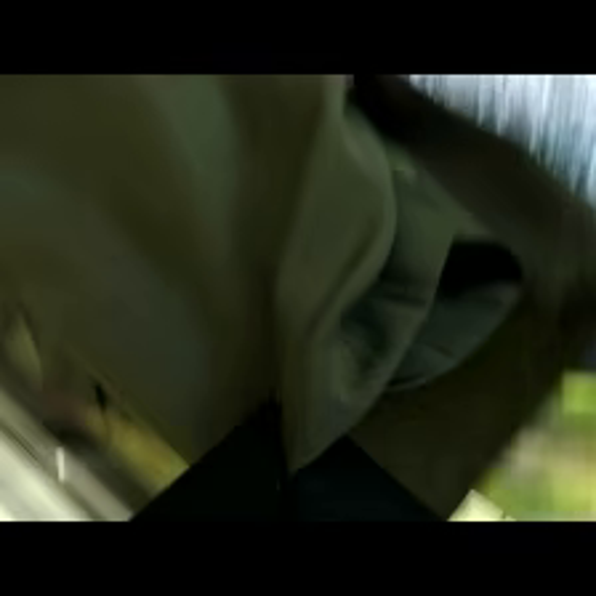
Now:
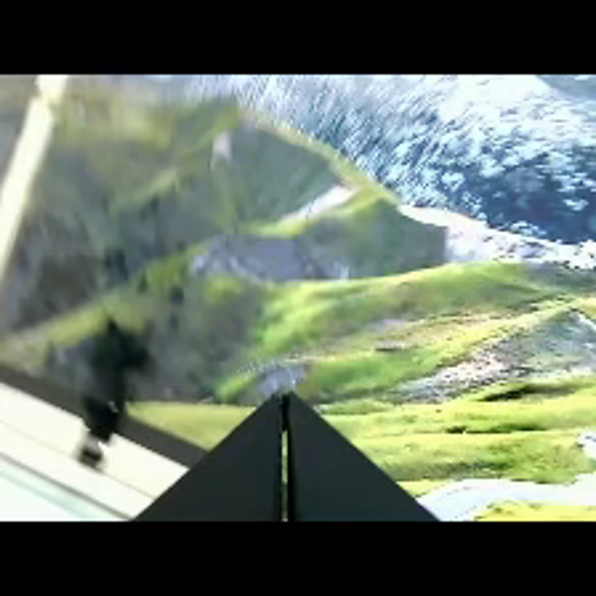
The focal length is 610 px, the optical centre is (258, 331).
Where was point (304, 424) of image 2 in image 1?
on the gripper
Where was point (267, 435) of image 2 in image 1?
on the gripper
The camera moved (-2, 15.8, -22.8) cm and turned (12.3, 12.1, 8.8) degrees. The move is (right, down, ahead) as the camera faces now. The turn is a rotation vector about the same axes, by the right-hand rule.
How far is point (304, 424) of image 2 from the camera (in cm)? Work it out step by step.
Match in image 1: it moves with the camera, so can't triangulate
Estimated depth: about 14.3 cm
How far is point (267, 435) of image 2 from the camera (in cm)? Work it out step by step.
Match in image 1: it moves with the camera, so can't triangulate
Estimated depth: about 13.7 cm
